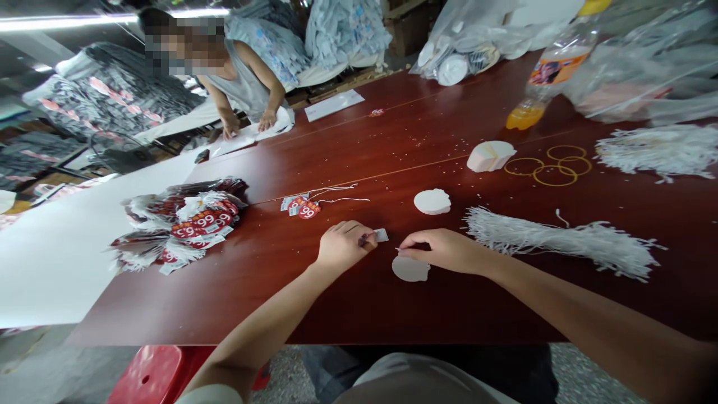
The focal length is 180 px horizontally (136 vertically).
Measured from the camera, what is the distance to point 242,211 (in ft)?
2.08

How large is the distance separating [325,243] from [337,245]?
39 mm

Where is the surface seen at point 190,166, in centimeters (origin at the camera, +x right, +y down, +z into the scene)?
(-104.5, -33.4, 112.2)

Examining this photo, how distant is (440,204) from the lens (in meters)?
0.37

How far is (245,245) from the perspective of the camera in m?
0.52

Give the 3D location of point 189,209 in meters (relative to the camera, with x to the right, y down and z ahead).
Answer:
(-0.533, 0.013, 0.570)

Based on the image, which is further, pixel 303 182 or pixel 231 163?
pixel 231 163

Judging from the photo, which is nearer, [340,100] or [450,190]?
[450,190]

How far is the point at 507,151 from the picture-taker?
0.36m

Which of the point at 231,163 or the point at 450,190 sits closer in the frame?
the point at 450,190

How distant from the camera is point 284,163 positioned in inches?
28.70

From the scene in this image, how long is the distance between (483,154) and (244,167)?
941 millimetres

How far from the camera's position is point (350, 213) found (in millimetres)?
457

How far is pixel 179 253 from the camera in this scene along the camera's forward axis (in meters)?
0.57

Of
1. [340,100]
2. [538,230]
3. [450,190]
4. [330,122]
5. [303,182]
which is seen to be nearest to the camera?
[538,230]

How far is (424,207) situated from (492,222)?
0.13m

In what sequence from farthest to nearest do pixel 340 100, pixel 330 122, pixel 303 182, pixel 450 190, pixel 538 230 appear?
pixel 340 100, pixel 330 122, pixel 303 182, pixel 450 190, pixel 538 230

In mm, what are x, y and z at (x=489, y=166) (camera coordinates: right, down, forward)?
(304, -118, 393)

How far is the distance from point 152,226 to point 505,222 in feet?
3.27

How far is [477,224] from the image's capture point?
0.34 meters

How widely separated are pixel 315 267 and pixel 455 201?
0.34 m

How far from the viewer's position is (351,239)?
309 millimetres

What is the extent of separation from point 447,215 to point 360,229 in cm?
19.5
